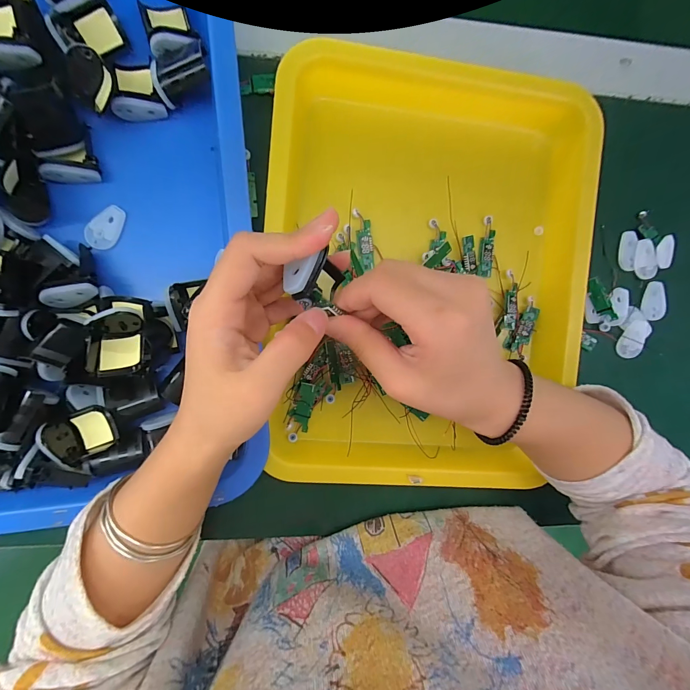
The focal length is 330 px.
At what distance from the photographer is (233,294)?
15.1cm

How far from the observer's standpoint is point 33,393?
0.226 metres

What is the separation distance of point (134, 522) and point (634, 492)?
0.315m

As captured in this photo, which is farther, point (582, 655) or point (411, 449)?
point (411, 449)

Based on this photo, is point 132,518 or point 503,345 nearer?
point 132,518

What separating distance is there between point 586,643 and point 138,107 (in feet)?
1.447

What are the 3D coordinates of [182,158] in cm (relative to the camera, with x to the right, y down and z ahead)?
(-13.0, -15.0, 26.8)

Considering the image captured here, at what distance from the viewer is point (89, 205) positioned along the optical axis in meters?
0.257

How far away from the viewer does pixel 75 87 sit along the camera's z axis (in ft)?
0.791

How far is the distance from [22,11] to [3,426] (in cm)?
27.1

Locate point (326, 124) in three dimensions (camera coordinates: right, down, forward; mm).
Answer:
(-15, -182, 276)

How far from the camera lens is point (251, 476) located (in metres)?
0.248

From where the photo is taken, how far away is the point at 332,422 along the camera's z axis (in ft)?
0.930

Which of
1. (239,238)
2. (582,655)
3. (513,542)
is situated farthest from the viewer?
(513,542)

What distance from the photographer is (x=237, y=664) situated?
208 mm

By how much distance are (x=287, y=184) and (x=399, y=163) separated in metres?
0.109

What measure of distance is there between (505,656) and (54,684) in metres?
0.243

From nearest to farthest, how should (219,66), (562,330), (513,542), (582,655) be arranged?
(582,655) < (219,66) < (513,542) < (562,330)

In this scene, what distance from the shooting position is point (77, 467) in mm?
244

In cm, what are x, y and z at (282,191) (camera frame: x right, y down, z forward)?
(-4.7, -11.4, 24.9)

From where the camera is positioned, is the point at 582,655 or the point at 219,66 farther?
the point at 219,66

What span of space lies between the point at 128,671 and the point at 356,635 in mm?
141

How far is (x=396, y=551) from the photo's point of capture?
0.256 metres
